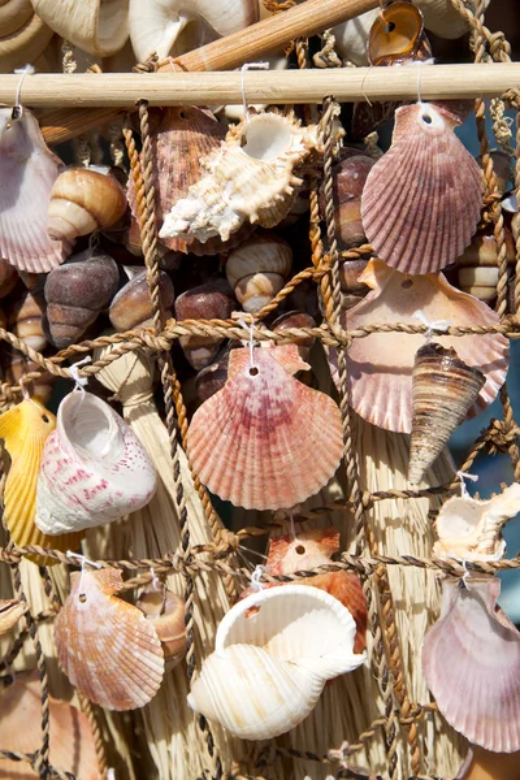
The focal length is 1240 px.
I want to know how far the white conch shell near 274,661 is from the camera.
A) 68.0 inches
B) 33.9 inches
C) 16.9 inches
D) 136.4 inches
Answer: C) 16.9 inches
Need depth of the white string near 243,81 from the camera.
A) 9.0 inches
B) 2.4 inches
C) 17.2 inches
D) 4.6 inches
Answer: C) 17.2 inches
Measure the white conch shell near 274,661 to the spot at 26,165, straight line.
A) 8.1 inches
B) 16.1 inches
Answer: A) 8.1 inches
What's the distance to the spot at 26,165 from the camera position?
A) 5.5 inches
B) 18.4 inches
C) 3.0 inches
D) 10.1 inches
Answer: B) 18.4 inches
